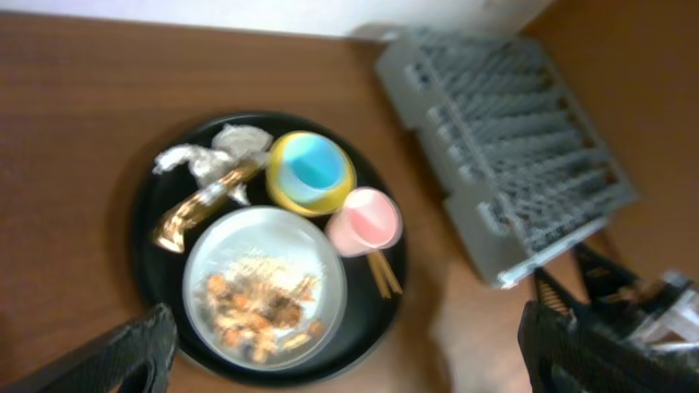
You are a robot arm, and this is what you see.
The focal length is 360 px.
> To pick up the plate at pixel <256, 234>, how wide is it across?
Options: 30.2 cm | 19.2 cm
19.2 cm
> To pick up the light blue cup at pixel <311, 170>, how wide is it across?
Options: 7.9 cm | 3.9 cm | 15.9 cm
7.9 cm
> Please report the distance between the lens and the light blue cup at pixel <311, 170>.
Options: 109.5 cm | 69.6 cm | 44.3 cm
44.3 cm
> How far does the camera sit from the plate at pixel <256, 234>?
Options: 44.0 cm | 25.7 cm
44.0 cm
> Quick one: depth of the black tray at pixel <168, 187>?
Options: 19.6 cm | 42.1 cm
42.1 cm
